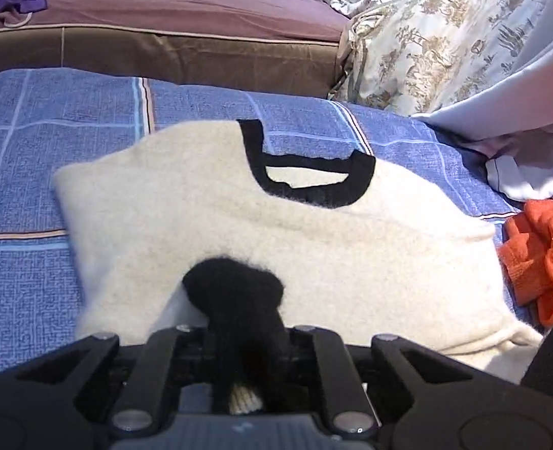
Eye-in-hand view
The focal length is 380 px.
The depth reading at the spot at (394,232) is 38.6 centimeters.
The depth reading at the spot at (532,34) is 71.2 centimeters.
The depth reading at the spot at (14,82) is 37.0 centimeters.
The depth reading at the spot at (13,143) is 32.1 centimeters.
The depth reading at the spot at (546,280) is 39.7 centimeters.
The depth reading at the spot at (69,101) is 38.8 centimeters.
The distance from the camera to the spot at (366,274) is 34.0 centimeters.
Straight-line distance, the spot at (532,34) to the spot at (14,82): 108.4 centimeters.
